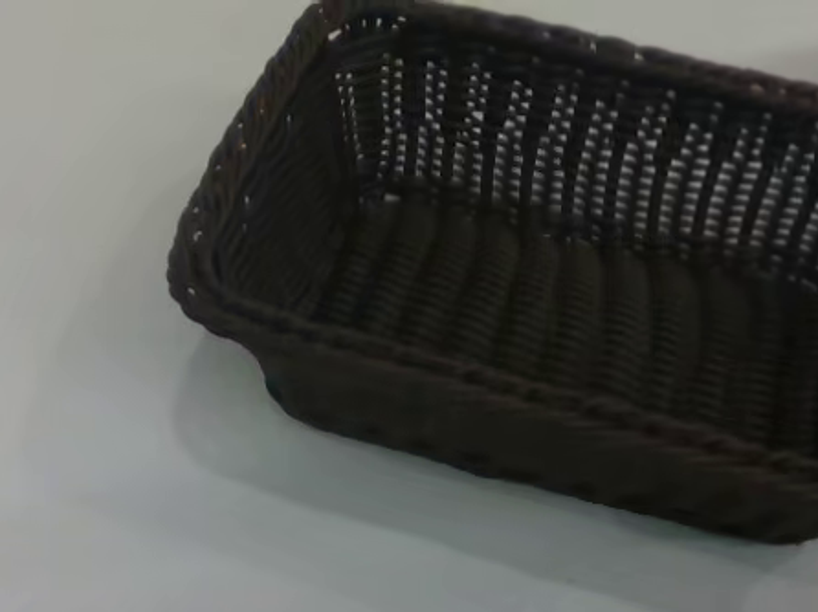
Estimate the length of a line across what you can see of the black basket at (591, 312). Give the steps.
True size ≈ 19.2 cm
Edge pixels: (555, 490), (656, 50)
Size in pixels = √((656 - 555)² + (490 - 50)²) = 451 px
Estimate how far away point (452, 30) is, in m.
0.492
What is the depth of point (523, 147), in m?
0.526
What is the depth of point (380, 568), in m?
0.465
